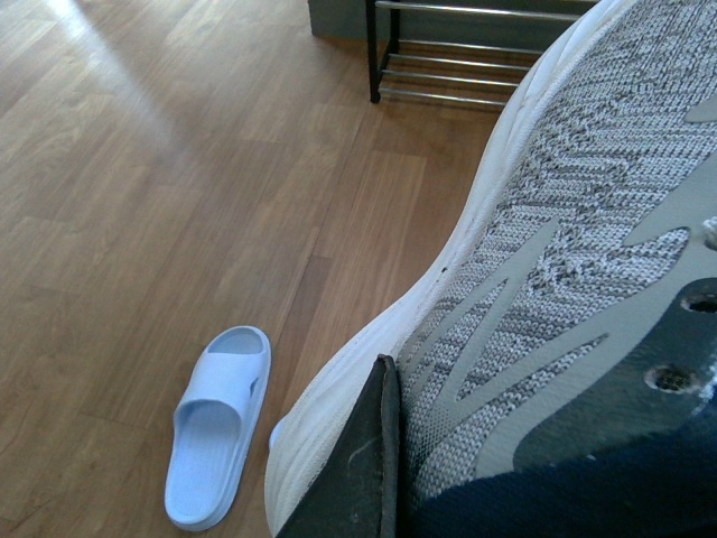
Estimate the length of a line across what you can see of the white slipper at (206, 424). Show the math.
Physical size ≈ 9.8 cm
Edge pixels: (174, 415), (251, 437)
Size in pixels = √((251 − 174)² + (437 − 415)²) = 80 px
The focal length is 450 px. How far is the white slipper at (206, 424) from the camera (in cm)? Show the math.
Distance from the camera = focal length × physical size / size in pixels = 450 × 9.8 / 80 = 55.1 cm
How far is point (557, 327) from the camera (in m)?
0.070
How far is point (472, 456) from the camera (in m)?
0.066
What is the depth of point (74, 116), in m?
0.947
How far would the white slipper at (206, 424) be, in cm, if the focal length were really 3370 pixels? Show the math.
Distance from the camera = focal length × physical size / size in pixels = 3370 × 9.8 / 80 = 412.8 cm
